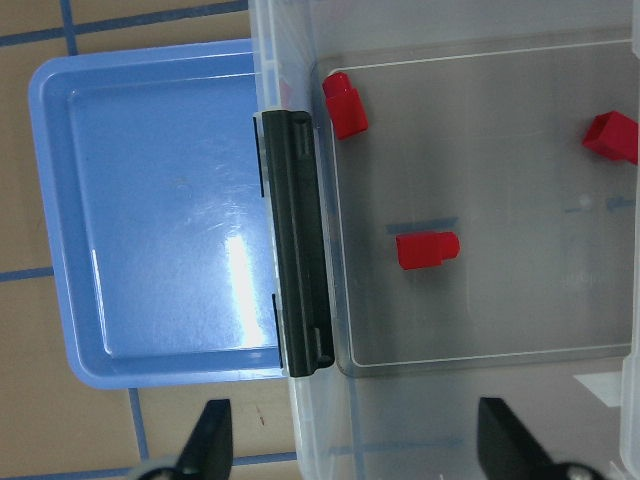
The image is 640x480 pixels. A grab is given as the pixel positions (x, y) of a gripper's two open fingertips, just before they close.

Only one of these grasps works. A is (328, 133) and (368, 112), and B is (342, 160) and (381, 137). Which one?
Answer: A

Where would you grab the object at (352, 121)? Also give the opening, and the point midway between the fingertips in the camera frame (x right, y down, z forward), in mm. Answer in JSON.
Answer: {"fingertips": [[317, 117], [368, 97]], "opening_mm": 53, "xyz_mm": [18, -130, 456]}

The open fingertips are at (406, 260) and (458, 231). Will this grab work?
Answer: No

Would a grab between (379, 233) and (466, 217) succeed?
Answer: No

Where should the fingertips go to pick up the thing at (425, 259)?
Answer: [[422, 221], [427, 272]]

